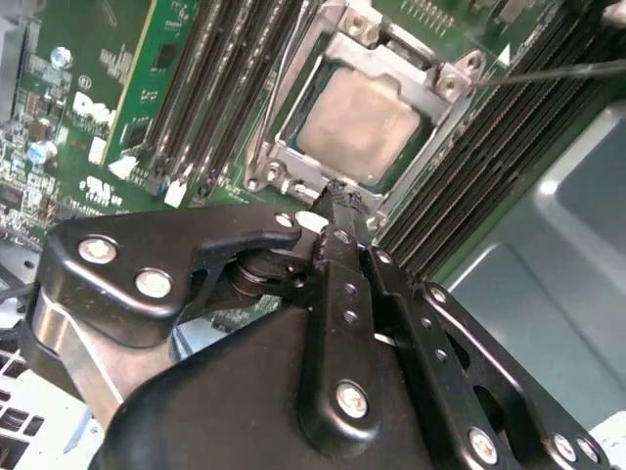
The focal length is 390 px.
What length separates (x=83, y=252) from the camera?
0.219ft

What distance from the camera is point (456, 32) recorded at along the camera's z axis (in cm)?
15.3

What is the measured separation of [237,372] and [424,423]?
0.036 m

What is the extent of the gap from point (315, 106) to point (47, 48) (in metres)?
0.111

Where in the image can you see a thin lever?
(583,71)

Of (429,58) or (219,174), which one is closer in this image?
(429,58)

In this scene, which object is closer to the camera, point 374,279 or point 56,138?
point 374,279

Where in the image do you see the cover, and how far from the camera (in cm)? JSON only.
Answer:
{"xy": [442, 103], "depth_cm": 16.2}

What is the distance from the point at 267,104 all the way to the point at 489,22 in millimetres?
94

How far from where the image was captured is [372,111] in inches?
6.36

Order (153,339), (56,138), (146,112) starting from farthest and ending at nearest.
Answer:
(56,138)
(146,112)
(153,339)

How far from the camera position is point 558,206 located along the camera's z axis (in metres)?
0.174

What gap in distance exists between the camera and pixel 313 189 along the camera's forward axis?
7.18 inches

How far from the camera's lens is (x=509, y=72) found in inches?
6.34

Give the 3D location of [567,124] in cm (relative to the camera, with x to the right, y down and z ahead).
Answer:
(11.5, -4.9, 17.2)

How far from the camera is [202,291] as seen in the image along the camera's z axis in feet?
0.312

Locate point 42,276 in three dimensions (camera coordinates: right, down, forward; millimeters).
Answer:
(-47, 8, 67)

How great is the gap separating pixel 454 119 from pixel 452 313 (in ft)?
0.316

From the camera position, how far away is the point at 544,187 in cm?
18.4
